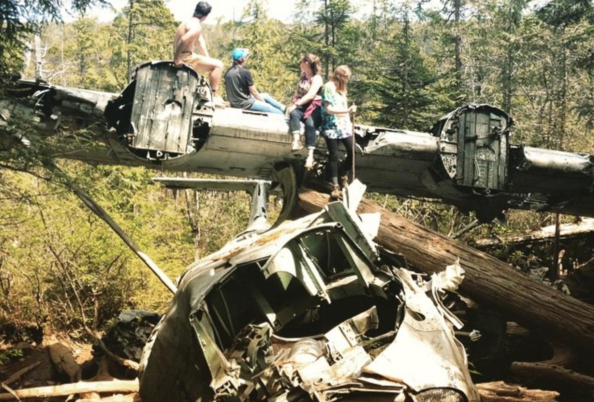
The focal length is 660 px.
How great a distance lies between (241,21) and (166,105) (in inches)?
1000

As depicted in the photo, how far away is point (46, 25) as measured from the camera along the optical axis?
30.4 ft

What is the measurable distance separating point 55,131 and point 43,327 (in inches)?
182

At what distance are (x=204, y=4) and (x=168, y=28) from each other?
21.8m

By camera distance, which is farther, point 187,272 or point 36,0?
point 36,0

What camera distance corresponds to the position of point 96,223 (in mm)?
13391

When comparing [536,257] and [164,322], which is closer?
[164,322]

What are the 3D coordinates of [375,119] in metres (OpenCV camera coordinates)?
(2.79, -2.88, 23.39)

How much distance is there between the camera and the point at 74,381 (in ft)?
33.2

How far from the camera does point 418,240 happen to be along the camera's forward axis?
376 inches

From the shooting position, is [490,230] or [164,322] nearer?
[164,322]

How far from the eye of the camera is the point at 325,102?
30.2ft

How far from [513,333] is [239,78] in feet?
18.8

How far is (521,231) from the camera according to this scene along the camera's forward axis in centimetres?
1662

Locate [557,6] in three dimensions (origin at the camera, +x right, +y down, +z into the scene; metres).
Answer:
(6.17, -4.62, 15.68)

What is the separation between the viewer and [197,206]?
23.0 meters

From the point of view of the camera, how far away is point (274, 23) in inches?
1448

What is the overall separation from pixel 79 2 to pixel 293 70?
747 inches

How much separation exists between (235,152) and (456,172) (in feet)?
11.5

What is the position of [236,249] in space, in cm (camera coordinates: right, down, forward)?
(-58, 47, 637)

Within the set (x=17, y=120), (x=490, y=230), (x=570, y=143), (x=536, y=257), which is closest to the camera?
(x=17, y=120)

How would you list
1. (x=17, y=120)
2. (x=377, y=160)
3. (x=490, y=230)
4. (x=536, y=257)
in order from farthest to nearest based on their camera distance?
(x=490, y=230) > (x=536, y=257) > (x=377, y=160) > (x=17, y=120)

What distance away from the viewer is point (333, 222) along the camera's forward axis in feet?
18.3
